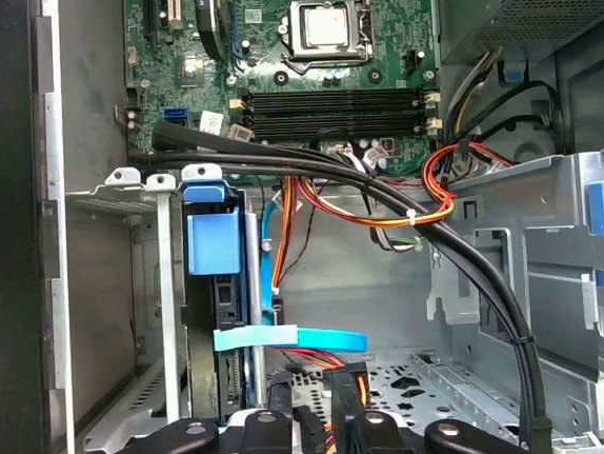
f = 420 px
Input: Distance from camera: which is greater, point (29,357) or point (569,209)? Use a full sentence.
Output: Between point (29,357) and point (569,209), the greater distance from the camera belongs to point (569,209).
Input: What's the depth to point (135,215) (mm)? Use a full sentence.
Output: From the lens, point (135,215) is about 326 mm away.
Input: Please compute the straight-line distance between point (517,159) and point (29,357). (Unit: mm) Use a full sentence.
Output: The distance from point (517,159) to point (29,357) is 361 mm.
Input: Could you tell me how far apart point (55,206) and point (228,141) really are (mm)? Use a full sentence.
Output: The distance of point (55,206) from point (228,141) is about 112 mm.
Input: Pick the nearer of point (517,159) and point (228,141). Use a full sentence.
Output: Point (517,159) and point (228,141) differ in depth, and the closer of them is point (228,141).
